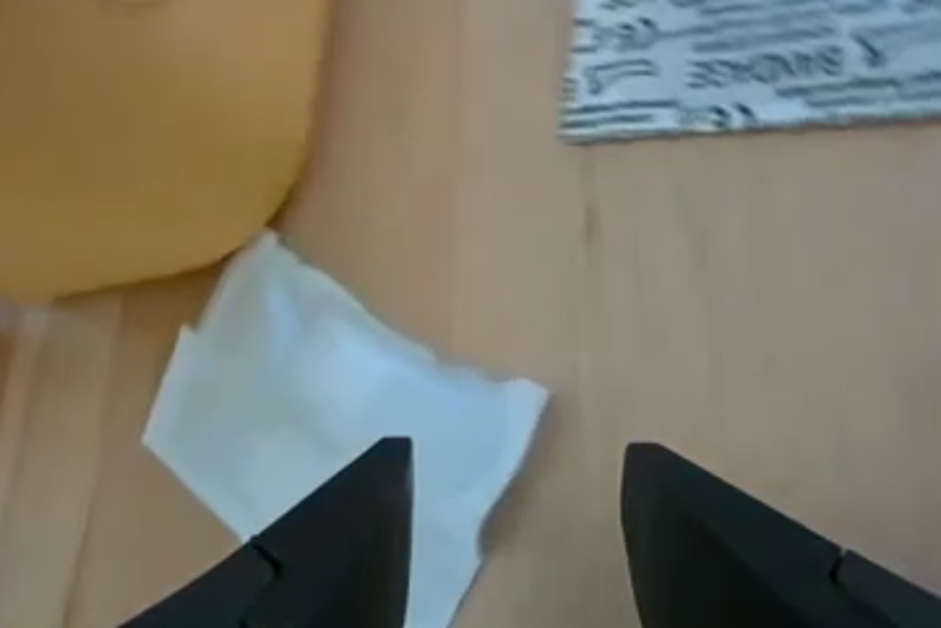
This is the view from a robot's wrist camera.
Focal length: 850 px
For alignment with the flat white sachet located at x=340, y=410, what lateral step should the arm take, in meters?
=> left 0.029 m
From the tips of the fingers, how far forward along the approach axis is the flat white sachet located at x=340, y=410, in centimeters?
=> about 5.0 cm
